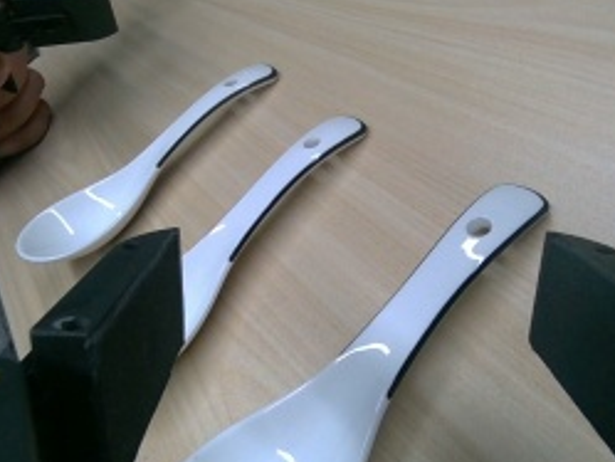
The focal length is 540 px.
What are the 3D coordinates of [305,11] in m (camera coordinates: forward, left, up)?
(0.262, 0.001, 0.108)

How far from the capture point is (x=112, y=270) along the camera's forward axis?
0.082 meters

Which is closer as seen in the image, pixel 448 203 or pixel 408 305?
pixel 408 305

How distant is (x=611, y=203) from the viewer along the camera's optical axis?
13.8cm

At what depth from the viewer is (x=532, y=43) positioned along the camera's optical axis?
0.179m

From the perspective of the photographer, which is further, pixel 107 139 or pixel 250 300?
pixel 107 139

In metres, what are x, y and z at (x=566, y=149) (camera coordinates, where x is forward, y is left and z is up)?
(0.152, -0.074, 0.023)

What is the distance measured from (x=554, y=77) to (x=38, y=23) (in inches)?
8.46

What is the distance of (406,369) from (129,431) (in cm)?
7.5

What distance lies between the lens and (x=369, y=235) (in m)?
0.171

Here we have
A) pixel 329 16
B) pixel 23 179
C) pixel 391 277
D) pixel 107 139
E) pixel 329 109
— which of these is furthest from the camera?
pixel 23 179

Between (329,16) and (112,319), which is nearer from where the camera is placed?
(112,319)

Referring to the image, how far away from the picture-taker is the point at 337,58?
0.229 metres

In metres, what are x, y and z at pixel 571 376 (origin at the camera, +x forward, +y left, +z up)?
(0.088, -0.043, -0.024)

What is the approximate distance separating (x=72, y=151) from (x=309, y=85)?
0.155 meters

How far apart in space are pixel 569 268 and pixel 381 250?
0.080 metres

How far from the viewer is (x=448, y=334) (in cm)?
14.1

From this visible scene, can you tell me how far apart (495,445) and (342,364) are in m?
0.040

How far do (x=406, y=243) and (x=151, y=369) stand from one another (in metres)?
0.097

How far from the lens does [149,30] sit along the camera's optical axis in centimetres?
34.4

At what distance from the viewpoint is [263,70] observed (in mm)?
241

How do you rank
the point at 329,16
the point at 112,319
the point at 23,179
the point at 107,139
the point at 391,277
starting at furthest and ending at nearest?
1. the point at 23,179
2. the point at 107,139
3. the point at 329,16
4. the point at 391,277
5. the point at 112,319

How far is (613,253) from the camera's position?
0.086 metres
